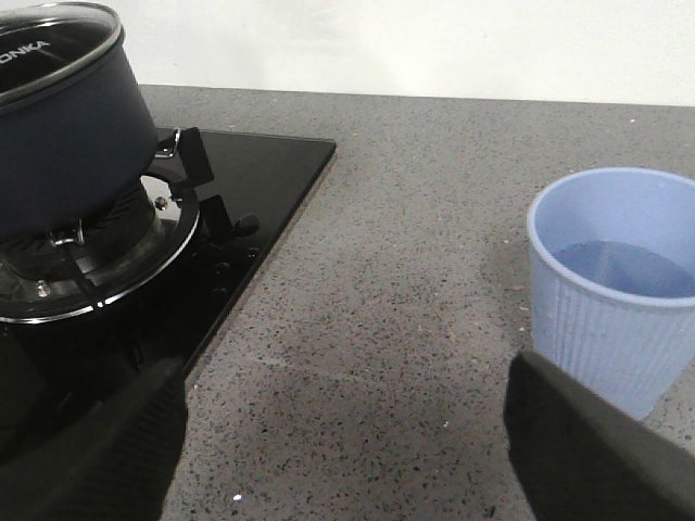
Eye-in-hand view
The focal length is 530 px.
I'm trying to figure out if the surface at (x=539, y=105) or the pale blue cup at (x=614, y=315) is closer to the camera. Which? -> the pale blue cup at (x=614, y=315)
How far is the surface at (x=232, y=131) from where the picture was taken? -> about 21.1 inches
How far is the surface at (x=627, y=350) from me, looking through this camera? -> about 8.1 inches
